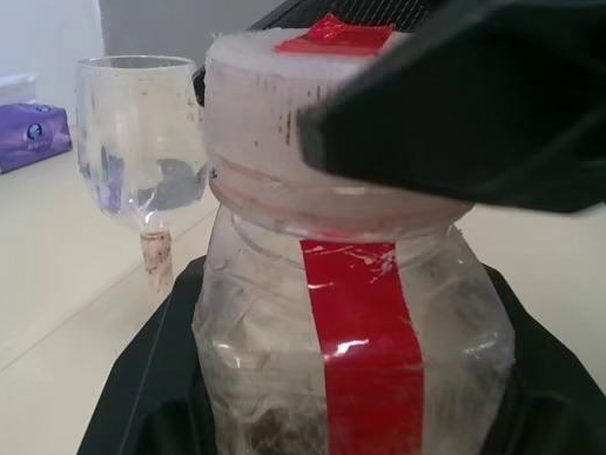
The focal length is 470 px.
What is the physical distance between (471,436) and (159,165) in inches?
7.80

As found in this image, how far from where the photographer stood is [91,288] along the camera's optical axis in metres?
0.349

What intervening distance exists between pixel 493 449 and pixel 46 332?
31.2cm

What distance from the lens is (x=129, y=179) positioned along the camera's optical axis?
0.740ft

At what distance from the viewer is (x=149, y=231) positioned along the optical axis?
0.817 ft

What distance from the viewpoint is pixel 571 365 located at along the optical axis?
64 mm

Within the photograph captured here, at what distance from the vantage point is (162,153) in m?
0.225

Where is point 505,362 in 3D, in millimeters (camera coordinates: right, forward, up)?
(26, 60, -17)

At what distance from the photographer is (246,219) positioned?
0.204 feet

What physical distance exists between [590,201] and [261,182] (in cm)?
4.0

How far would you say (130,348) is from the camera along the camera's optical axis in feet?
0.217

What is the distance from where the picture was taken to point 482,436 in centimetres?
6.3

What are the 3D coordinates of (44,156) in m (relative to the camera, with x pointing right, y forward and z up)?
(-0.355, 0.622, 0.097)

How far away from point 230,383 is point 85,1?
0.882 metres

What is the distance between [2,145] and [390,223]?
644 millimetres

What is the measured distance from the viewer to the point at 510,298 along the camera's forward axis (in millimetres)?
71

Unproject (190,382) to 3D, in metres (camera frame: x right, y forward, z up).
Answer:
(-0.014, 0.059, -0.020)

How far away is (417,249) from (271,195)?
2.0 cm
